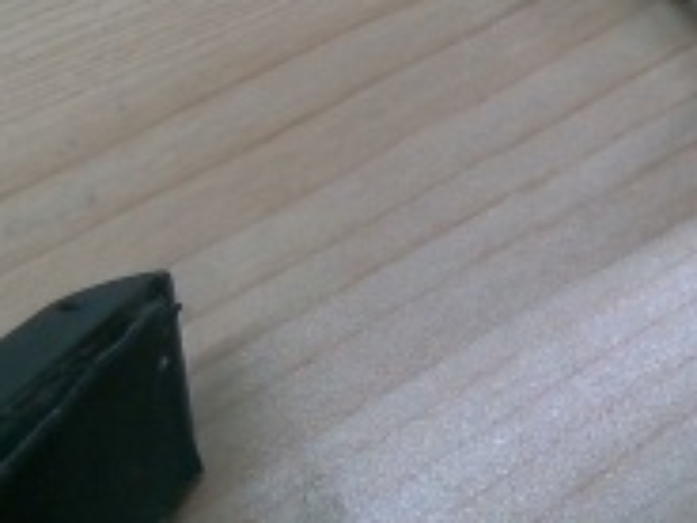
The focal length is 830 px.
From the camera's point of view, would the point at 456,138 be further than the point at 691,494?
Yes

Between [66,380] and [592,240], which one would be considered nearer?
[66,380]

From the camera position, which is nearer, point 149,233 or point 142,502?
point 142,502

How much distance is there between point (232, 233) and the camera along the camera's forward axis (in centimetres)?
11.7

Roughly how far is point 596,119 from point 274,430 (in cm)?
6.2

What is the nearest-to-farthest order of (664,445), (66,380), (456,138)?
(66,380), (664,445), (456,138)

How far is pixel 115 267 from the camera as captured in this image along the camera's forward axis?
0.386 ft

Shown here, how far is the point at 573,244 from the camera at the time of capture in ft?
0.353

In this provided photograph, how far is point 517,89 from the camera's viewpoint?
12.0 cm

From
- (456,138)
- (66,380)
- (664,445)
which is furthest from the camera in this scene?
(456,138)

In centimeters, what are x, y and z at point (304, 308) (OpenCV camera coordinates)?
(-0.5, 0.6, 11.0)

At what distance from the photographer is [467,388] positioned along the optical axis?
0.102 meters

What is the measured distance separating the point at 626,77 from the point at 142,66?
7.4 cm

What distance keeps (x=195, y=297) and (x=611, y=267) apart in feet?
0.181

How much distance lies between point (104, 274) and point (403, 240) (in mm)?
40

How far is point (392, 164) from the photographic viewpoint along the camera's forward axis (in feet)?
0.388

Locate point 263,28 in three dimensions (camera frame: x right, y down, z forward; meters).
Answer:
(-0.013, -0.037, 0.133)

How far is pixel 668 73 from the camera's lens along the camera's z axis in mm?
117

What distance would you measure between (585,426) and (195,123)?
71mm

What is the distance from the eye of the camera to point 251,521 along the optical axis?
0.100 m

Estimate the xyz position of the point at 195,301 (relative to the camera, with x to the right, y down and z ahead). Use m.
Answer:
(-0.019, 0.005, 0.113)

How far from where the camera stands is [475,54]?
12.4 centimetres

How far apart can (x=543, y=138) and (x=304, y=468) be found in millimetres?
56
